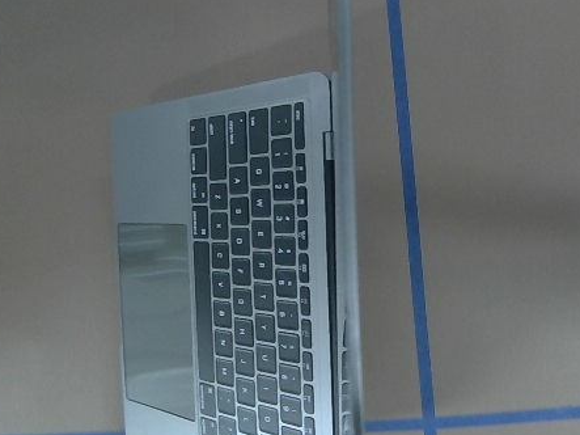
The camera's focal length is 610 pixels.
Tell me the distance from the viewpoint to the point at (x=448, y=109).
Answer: 47.7 cm.
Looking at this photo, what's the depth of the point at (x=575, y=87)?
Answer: 46.2 cm.
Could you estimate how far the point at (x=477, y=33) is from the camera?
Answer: 47.3 cm.
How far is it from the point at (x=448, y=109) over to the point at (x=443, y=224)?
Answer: 9.1 cm.
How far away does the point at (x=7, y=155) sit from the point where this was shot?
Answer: 53.5 cm.
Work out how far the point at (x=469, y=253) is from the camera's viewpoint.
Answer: 47.7 cm.
